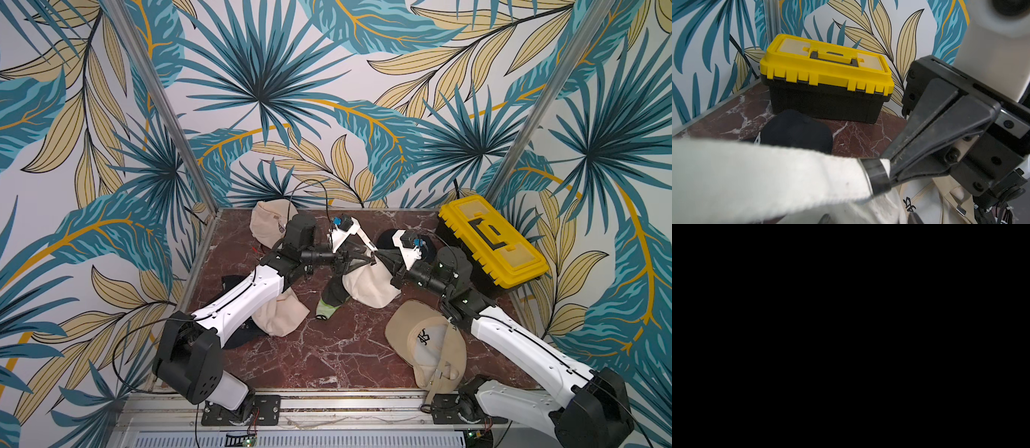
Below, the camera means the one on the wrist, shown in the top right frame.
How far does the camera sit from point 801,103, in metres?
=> Around 0.531 m.
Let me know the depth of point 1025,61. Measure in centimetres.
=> Around 9.2 cm.
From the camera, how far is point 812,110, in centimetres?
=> Around 55.2 cm.
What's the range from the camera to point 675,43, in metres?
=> Around 0.444 m.
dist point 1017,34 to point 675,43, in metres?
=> Around 0.604 m.
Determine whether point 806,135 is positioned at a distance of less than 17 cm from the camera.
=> No.
